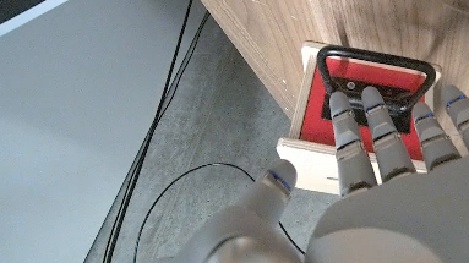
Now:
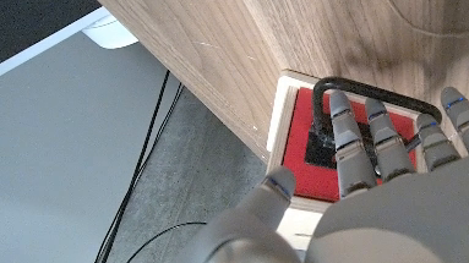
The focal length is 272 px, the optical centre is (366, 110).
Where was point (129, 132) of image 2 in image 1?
[145, 76]
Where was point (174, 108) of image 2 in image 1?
[190, 58]
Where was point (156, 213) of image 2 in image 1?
[171, 154]
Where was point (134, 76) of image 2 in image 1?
[149, 21]
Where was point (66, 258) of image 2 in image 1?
[92, 186]
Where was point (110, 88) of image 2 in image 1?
[127, 31]
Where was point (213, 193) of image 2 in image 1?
[225, 141]
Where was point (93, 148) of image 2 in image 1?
[113, 88]
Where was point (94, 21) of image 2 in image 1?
out of view
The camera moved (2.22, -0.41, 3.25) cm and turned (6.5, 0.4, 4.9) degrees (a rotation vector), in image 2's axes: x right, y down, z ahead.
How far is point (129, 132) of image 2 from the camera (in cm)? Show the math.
Same point in image 1: (145, 76)
Lens distortion: small
Without the rotation = (145, 76) rotated by (-6.5, -0.4, -4.9) degrees = (142, 126)
Disparity in x = 142 - 129 = 13 px
Pixels from centre = 142 - 366 = -224 px
Depth = (focal length * move right - pixels from centre * move ahead) / disparity = (272 * 2.22 - (-224) * 3.25) / 13 = (603.84 - (-728)) / 13 = 1331.84 / 13 = 102.4 cm
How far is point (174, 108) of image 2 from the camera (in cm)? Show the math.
Same point in image 1: (190, 58)
Lens distortion: small, but non-square pixels can throw off triangulation
Depth by eye ≈ 117.8 cm
